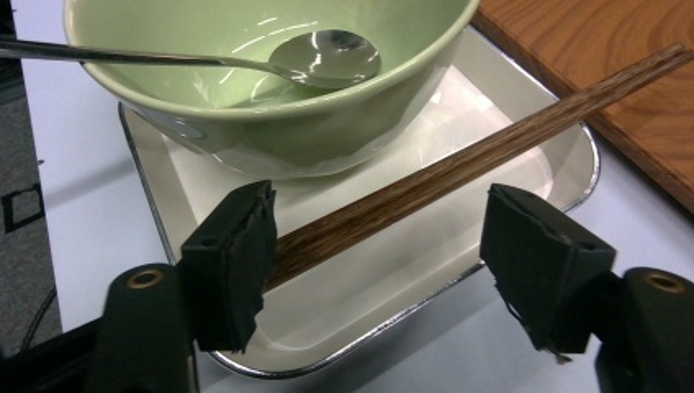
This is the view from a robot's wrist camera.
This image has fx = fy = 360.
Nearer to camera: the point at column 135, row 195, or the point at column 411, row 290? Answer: point at column 411, row 290
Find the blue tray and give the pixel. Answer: can't see any blue tray
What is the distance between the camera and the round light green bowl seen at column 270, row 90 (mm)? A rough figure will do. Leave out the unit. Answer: 154
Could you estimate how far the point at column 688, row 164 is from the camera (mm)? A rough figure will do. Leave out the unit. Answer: 138
